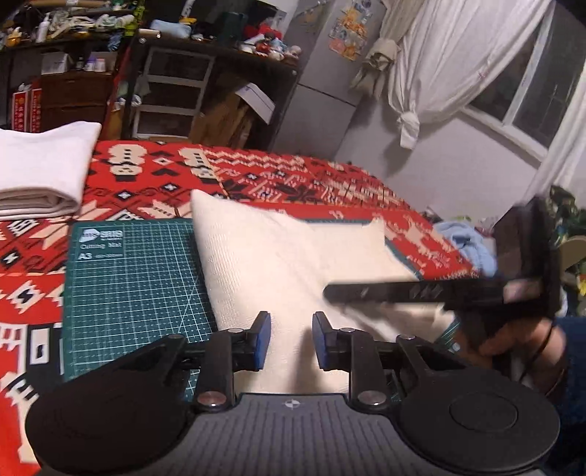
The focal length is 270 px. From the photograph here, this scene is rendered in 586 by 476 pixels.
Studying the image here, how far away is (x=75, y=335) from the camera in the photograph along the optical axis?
0.146m

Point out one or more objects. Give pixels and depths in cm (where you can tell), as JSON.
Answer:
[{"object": "red patterned blanket", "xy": [256, 172], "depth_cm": 47.5}, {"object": "folded white cloth", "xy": [40, 165]}, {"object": "white curtain", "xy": [451, 62], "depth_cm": 102.5}, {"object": "green cutting mat", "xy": [128, 278], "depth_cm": 20.4}]

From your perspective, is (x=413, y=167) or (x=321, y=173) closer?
(x=321, y=173)

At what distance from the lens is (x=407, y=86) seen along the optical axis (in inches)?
50.54

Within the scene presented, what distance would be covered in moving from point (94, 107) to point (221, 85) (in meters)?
0.833

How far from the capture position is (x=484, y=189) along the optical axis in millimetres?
1116

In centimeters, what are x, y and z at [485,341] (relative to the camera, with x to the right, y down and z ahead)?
(15.1, 6.8, 16.7)

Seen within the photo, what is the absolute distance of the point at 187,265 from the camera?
245 mm

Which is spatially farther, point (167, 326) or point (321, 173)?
point (321, 173)

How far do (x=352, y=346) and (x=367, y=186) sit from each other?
601 mm

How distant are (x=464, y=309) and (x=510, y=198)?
128.7cm

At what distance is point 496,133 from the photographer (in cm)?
99.9

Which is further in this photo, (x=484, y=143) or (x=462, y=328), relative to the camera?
(x=484, y=143)

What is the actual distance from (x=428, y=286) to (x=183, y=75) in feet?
6.294

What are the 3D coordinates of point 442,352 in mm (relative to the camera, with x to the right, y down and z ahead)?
(53, 34, 81)

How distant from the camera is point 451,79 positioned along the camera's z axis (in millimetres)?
1060

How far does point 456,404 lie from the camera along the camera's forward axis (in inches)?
2.00

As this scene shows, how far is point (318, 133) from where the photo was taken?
1742 mm
